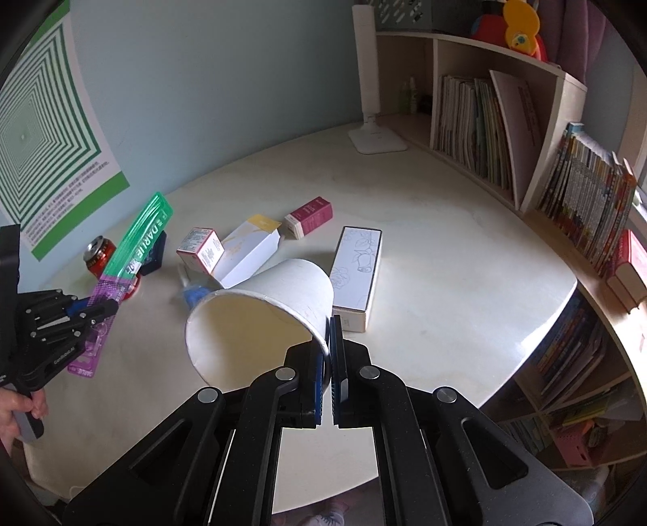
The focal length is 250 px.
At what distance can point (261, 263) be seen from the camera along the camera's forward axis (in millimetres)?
335

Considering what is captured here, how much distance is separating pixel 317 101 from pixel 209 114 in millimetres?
285

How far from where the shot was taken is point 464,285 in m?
0.278

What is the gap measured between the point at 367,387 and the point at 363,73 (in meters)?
0.590

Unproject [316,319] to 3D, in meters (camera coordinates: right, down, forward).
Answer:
(-0.004, 0.023, 0.101)

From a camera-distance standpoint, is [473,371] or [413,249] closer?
[473,371]

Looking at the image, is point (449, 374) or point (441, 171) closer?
point (449, 374)

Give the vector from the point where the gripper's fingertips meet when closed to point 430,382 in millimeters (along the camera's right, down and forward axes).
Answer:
(105, 84, 86)

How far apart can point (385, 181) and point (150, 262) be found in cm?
44.6

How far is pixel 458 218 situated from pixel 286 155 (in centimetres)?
40.7

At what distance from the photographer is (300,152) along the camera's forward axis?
54.5 centimetres

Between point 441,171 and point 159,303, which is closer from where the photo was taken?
point 159,303

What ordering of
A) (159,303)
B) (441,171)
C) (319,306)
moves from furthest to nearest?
(441,171) → (159,303) → (319,306)

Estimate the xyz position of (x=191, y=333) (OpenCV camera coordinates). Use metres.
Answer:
(-0.066, 0.034, 0.105)

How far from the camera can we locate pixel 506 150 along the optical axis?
336 mm

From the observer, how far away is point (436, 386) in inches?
8.32

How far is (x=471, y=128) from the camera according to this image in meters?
0.373

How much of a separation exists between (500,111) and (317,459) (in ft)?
1.848

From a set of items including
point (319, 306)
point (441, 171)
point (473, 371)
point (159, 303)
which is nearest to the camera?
point (319, 306)

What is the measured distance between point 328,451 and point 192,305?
23.2 cm

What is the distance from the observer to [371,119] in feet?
1.766

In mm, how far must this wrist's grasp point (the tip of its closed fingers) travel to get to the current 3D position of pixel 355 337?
140

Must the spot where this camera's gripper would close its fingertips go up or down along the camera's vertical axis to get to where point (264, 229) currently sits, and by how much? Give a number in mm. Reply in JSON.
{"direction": "up", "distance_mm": 83}

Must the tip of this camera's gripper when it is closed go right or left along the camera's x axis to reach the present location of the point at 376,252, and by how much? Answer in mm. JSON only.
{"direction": "right", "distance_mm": 53}

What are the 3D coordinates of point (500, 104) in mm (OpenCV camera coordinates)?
(285, -260, 265)

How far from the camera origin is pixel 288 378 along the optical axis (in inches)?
2.97

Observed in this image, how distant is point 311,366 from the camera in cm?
8.6
